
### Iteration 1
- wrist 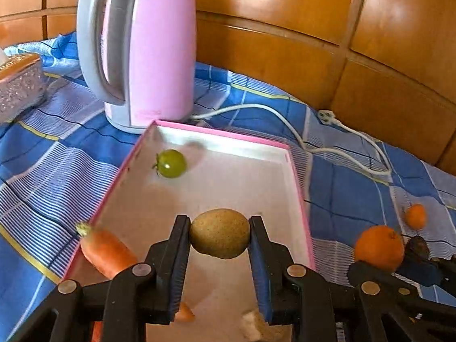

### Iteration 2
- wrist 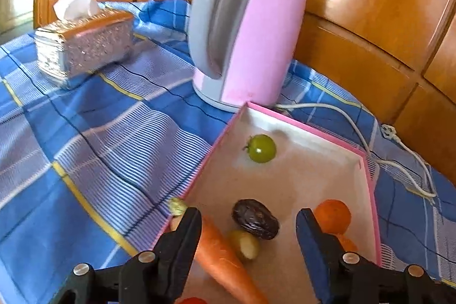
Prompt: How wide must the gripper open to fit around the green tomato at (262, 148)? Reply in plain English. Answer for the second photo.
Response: In reality, the green tomato at (262, 148) is 3.2 cm wide.

